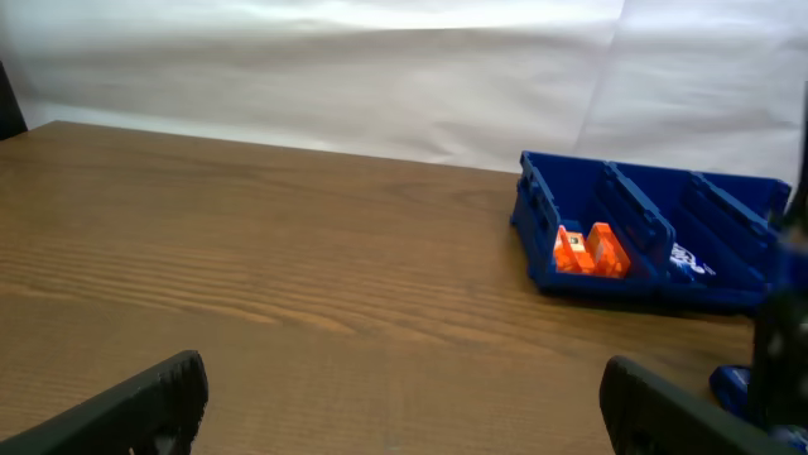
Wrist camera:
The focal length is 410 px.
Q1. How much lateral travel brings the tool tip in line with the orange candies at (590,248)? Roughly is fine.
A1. About 177 mm right.

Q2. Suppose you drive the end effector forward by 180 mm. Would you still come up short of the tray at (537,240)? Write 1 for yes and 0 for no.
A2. 1

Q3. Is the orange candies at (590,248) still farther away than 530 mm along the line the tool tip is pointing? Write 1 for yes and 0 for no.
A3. 0

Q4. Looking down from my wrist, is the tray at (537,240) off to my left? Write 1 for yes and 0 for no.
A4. 0

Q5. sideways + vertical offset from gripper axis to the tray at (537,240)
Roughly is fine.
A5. Move 116 mm right and 108 mm down.

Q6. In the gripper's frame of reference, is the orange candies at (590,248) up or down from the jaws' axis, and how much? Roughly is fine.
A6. Go 126 mm down.

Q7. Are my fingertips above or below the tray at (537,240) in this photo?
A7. The fingertips appear below the tray at (537,240) in the photo.

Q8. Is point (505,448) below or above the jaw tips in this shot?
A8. In the shot, point (505,448) is below the jaw tips.

